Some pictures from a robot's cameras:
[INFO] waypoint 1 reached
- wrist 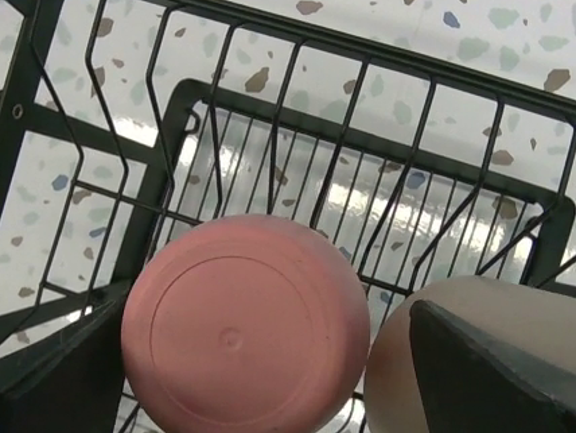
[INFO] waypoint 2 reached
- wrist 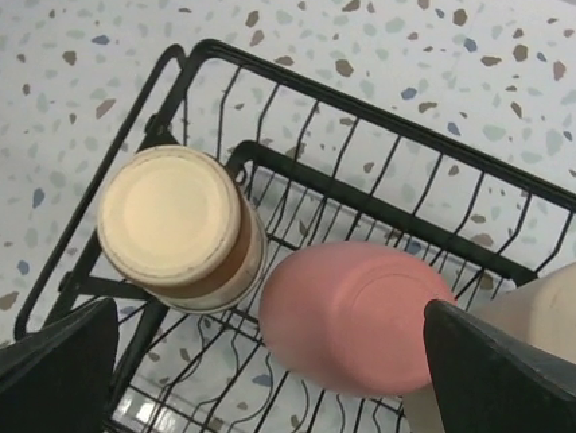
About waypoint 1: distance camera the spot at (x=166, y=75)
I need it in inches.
17.4 in

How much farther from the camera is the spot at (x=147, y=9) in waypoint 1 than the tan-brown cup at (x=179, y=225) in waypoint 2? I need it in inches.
8.4 in

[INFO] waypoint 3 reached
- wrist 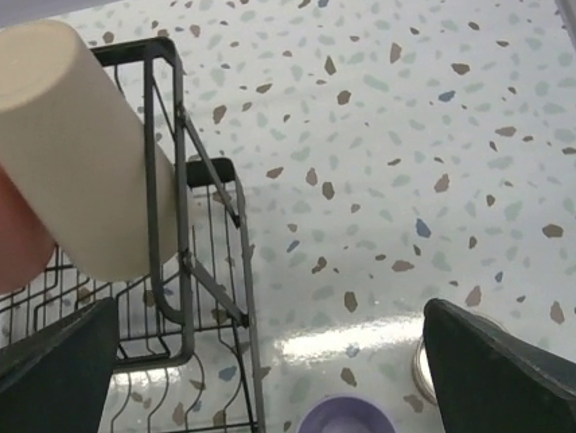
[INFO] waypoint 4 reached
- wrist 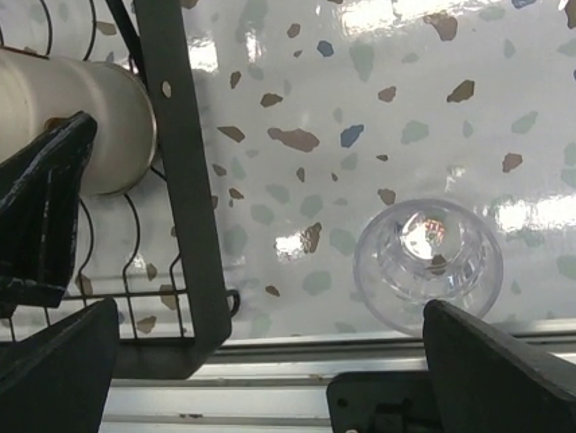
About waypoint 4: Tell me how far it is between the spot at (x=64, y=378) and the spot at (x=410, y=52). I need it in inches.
9.5 in

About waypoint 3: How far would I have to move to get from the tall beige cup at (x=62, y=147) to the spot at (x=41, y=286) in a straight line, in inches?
14.4 in

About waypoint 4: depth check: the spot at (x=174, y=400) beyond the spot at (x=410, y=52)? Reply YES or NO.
YES

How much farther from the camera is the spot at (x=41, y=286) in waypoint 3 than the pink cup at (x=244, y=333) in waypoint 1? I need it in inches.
17.3 in

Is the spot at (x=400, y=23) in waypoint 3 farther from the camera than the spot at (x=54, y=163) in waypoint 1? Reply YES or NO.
YES

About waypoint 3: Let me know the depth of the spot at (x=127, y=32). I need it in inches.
26.1 in

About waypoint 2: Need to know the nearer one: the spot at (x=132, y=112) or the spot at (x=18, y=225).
the spot at (x=132, y=112)

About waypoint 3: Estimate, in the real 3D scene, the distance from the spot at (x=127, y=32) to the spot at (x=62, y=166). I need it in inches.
18.7 in

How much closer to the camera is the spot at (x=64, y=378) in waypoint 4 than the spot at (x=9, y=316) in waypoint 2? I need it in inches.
16.0 in

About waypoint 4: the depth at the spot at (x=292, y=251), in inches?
12.9 in

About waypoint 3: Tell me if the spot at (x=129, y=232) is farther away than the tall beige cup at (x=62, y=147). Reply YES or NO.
YES

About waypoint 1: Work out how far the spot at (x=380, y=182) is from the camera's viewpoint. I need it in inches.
16.6 in

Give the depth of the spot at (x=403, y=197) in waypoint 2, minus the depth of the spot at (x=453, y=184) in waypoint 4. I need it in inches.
9.0 in

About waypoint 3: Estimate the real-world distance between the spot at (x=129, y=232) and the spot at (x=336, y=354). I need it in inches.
10.8 in

